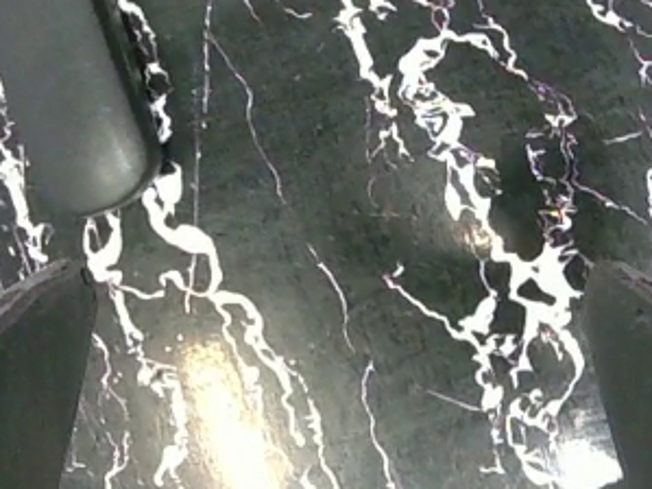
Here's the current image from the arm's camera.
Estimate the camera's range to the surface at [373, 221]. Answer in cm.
40.1

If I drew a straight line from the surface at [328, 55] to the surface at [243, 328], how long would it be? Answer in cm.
13.7

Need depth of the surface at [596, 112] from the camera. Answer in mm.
379

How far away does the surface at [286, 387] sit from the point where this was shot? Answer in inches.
16.2

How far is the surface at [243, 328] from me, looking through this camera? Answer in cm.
41.5

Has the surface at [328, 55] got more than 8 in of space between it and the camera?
Yes.

